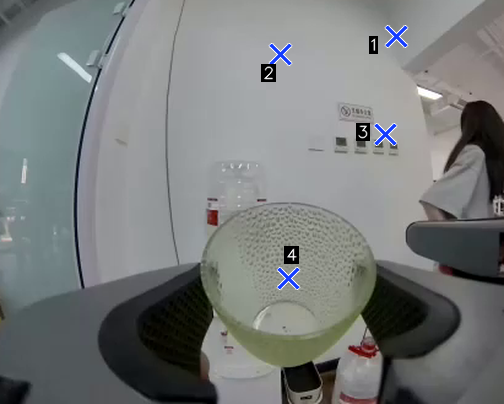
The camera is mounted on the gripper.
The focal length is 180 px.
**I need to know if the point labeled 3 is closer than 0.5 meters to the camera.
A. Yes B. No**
B.

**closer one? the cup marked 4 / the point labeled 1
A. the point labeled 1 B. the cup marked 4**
B.

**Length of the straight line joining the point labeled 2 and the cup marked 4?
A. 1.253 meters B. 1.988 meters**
A.

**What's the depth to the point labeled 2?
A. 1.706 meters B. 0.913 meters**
B.

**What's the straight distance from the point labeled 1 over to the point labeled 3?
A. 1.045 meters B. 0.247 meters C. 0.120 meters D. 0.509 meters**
A.

